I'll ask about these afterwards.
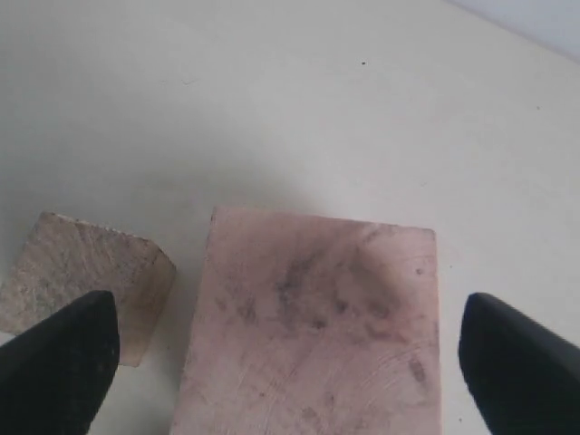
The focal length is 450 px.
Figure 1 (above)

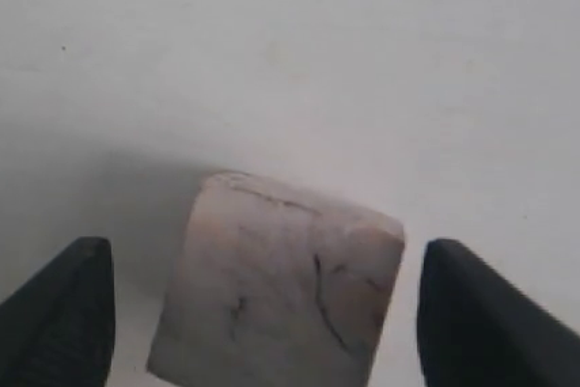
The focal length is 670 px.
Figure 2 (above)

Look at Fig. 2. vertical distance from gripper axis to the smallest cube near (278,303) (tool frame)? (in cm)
down 0.2
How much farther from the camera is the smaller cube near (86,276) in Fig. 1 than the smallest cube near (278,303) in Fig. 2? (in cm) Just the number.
6.0
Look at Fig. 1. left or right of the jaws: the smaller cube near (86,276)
left
